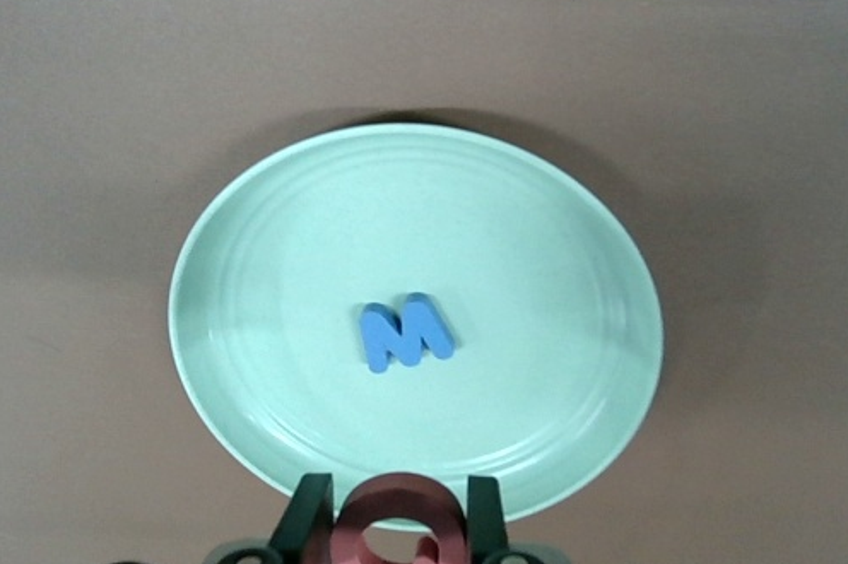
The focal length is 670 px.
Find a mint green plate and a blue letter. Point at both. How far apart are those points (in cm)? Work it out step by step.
Mint green plate: at (356, 216), depth: about 26.4 cm
Blue letter: at (402, 335), depth: about 28.2 cm
Gap in the image plane: about 5.2 cm
Depth gap = 28.2 - 26.4 = 1.8 cm
Straight-line distance = sqrt(gap in the image plane^2 + depth gap^2) = sqrt(5.2^2 + 1.8^2) = 5.5 cm
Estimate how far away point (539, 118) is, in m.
0.246
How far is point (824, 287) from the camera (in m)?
0.274
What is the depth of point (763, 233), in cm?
26.4
